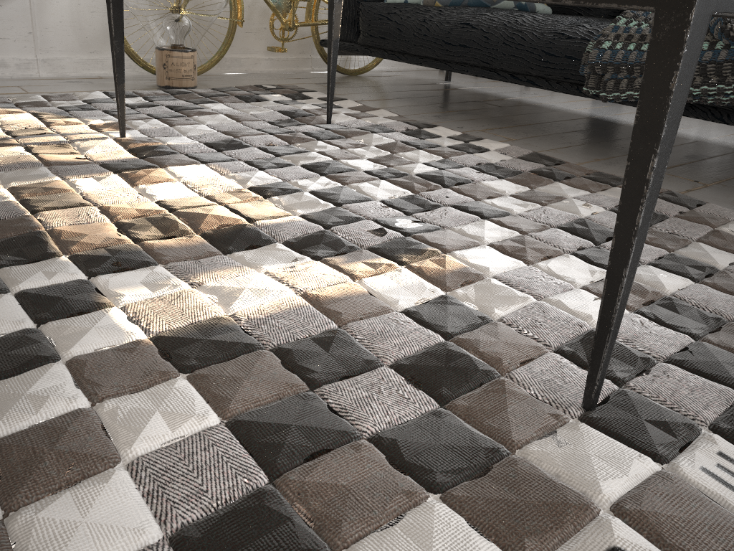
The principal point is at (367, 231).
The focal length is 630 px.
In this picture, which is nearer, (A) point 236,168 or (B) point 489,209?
(B) point 489,209

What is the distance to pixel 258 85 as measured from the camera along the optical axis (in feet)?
9.03

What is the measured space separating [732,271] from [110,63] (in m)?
2.61

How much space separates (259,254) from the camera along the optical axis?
107 cm

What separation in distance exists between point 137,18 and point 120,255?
179 cm

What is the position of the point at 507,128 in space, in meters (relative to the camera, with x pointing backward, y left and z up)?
(-2.41, -0.53, 0.39)

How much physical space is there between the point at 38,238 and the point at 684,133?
8.04 ft

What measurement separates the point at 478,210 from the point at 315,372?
732mm

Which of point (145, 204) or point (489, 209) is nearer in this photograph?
point (145, 204)

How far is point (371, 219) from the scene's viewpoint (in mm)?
1267

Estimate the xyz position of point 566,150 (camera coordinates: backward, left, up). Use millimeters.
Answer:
(-2103, -662, 271)

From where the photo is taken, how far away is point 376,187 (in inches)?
58.0

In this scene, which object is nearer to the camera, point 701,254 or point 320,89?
point 701,254

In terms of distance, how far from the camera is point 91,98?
7.33 ft

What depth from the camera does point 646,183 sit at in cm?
61

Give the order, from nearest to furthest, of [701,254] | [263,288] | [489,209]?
[263,288]
[701,254]
[489,209]

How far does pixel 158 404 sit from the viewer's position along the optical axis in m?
0.66

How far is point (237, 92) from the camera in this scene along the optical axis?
252 centimetres

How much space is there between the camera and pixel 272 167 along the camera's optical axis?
5.16 feet

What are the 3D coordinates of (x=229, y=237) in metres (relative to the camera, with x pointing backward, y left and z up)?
(-1.12, 0.24, -0.01)

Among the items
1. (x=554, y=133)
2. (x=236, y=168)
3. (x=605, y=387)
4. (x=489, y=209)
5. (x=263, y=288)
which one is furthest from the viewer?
(x=554, y=133)

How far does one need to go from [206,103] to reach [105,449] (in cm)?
186

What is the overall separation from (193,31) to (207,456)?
2.22 metres
